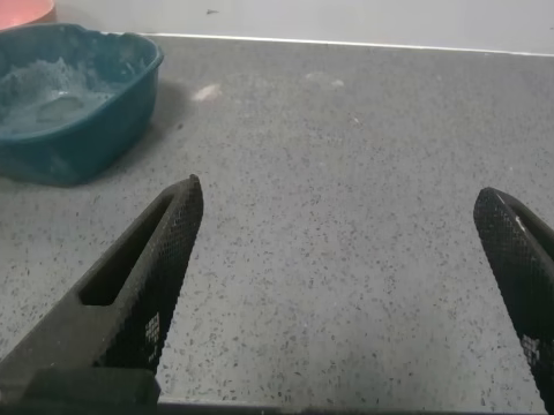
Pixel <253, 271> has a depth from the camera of 29.9 cm.
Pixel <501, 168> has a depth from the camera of 37.5 cm.
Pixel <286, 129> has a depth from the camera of 43.7 cm.
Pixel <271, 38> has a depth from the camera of 61.1 cm.
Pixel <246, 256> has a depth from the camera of 30.9 cm.
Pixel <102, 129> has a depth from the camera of 34.6 cm.
